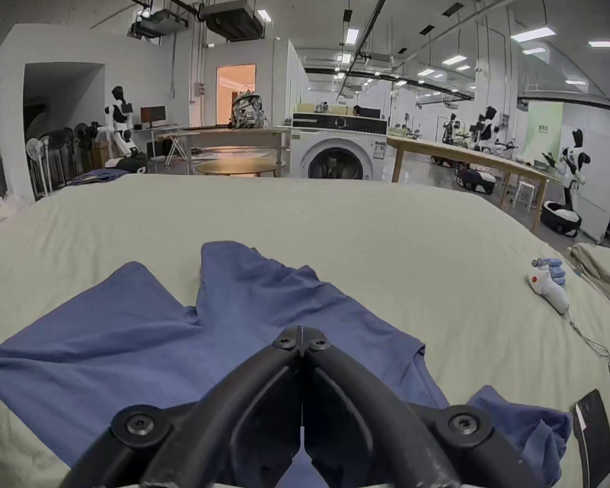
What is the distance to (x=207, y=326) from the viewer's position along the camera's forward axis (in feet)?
0.884

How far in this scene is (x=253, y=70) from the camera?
514.7 cm

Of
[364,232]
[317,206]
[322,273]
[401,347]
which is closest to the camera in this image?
[401,347]

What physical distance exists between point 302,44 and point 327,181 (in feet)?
28.694

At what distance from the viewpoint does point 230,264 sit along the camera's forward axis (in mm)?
349

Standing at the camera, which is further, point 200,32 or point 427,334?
point 200,32

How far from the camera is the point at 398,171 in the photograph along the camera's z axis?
4.709 feet

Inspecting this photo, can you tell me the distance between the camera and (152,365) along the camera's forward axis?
208 mm

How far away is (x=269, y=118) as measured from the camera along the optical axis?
5.586 m

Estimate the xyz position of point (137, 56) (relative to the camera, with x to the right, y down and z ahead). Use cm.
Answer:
(-387.7, -423.8, 324.0)

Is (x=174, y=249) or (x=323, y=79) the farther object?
(x=323, y=79)

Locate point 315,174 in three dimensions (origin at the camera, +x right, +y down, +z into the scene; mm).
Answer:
(70, -443, 1450)

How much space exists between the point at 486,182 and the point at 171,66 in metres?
7.569

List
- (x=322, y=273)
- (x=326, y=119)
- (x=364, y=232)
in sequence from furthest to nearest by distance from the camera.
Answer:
(x=326, y=119)
(x=364, y=232)
(x=322, y=273)

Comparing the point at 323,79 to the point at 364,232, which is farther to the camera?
the point at 323,79

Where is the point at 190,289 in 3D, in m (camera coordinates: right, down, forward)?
(-0.174, 0.072, 0.328)

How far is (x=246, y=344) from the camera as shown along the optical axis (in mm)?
254

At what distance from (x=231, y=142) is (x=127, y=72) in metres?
4.852

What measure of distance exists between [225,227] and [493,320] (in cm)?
54.9

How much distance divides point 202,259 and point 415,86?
28.686ft

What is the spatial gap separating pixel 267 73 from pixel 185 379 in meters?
6.686

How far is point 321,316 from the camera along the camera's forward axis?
0.972 feet

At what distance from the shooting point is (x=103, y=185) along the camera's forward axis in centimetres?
74.9
